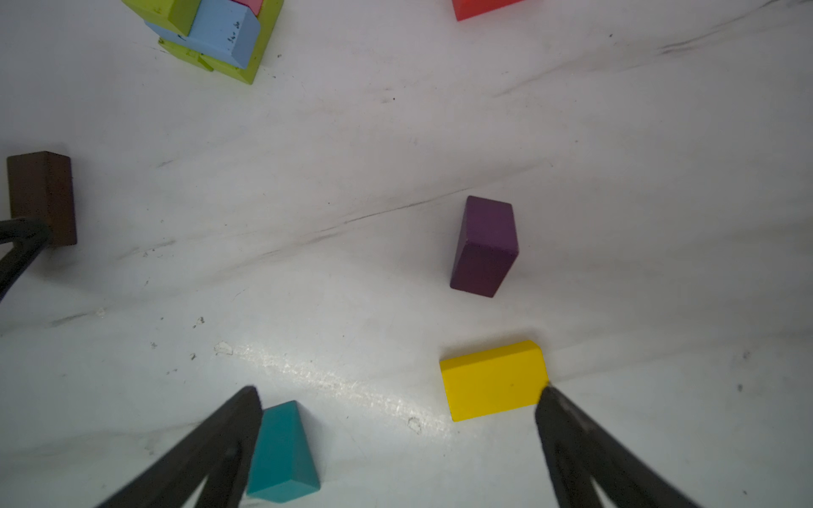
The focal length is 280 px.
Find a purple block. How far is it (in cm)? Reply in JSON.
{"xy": [484, 246], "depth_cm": 15.6}
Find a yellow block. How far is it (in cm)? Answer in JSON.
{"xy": [492, 380], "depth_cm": 16.9}
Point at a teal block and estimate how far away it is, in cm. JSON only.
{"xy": [282, 453], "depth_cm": 17.1}
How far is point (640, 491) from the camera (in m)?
0.06
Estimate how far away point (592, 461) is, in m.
0.07
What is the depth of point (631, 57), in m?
0.18
